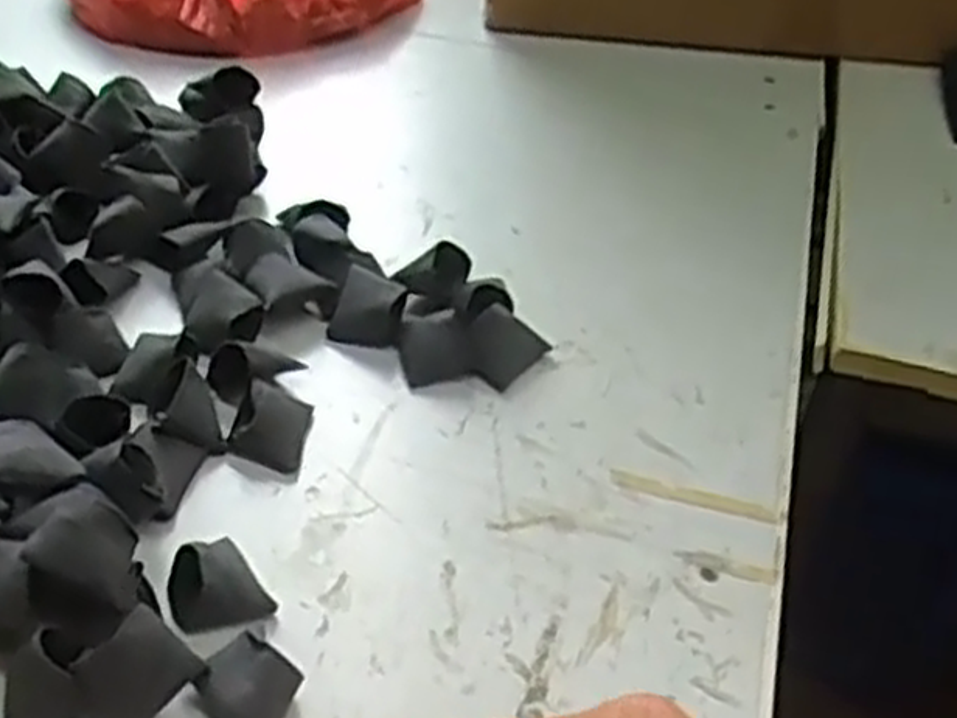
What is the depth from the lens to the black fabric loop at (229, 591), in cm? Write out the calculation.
Opposite edges: (168, 603), (277, 603)
True size across the line of sight ≈ 4.5 cm
Apparent size = 277 - 168 = 109 px
Focal length ≈ 1170 px
Depth = focal length * true size / apparent size = 1170 * 4.5 / 109 = 48.3 cm
